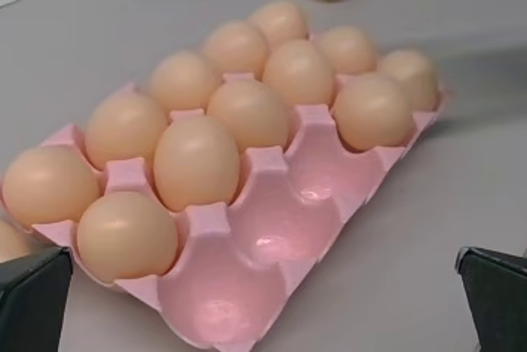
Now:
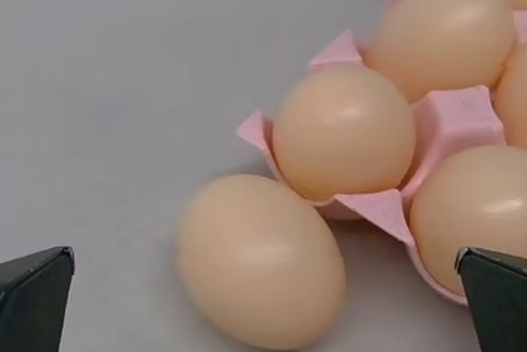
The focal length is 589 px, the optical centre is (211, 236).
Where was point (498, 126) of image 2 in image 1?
[143, 182]
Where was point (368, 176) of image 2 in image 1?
[55, 212]
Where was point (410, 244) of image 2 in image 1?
[74, 251]
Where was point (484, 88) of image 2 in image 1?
[141, 158]
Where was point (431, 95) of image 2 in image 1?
[107, 164]
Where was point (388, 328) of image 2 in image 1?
[78, 309]
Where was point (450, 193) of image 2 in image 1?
[90, 219]
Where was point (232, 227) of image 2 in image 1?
out of view
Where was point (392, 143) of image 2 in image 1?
[70, 192]
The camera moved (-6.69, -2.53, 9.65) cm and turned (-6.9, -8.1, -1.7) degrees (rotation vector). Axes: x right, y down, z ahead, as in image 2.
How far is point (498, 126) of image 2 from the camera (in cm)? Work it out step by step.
Same point in image 1: (143, 182)
Lens distortion: small
Without the rotation = (143, 182) rotated by (6.9, 8.1, 1.7) degrees = (229, 109)
Shift in x = 229 - 498 = -269 px
Pixels from centre = 229 - 211 = 18 px
Depth = (focal length * move right - pixels from centre * move ahead) / shift = (589 * (-6.69) - 18 * 9.65) / (-269) = (-3940.41 - 173.7) / (-269) = -4114.11 / (-269) = 15.3 cm
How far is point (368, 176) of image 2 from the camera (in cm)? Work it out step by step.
Same point in image 1: (55, 212)
Lens distortion: small
Without the rotation = (55, 212) rotated by (6.9, 8.1, 1.7) degrees = (142, 138)
Shift in x = 142 - 368 = -226 px
Pixels from centre = 142 - 211 = -69 px
Depth = (focal length * move right - pixels from centre * move ahead) / shift = (589 * (-6.69) - (-69) * 9.65) / (-226) = (-3940.41 - (-665.85)) / (-226) = -3274.56 / (-226) = 14.5 cm
